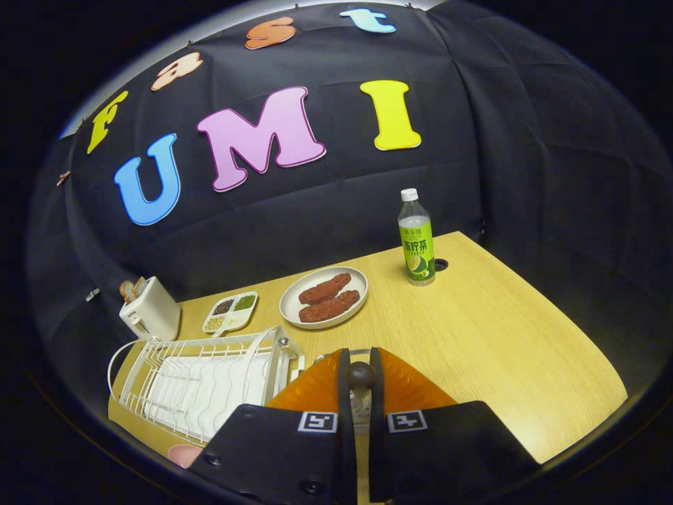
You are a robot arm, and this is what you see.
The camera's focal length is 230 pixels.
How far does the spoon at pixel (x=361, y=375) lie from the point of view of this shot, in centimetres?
10.0cm
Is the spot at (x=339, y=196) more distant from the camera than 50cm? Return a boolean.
true
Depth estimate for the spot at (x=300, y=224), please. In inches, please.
26.4in
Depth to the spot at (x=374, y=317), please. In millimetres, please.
383mm
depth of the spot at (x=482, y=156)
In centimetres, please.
61.9cm
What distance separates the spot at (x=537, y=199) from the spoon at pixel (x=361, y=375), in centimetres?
74.1cm
